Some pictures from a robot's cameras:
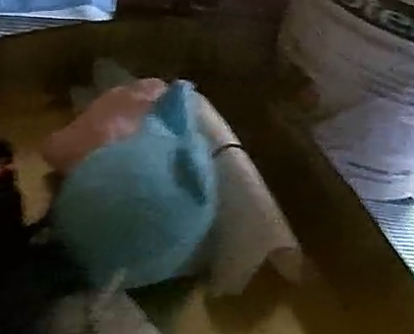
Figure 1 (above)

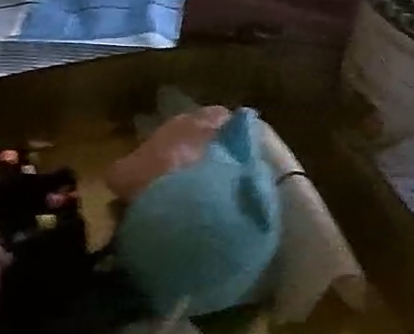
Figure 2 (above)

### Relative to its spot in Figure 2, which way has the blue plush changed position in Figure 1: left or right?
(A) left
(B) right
A

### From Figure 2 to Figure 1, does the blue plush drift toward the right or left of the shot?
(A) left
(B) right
A

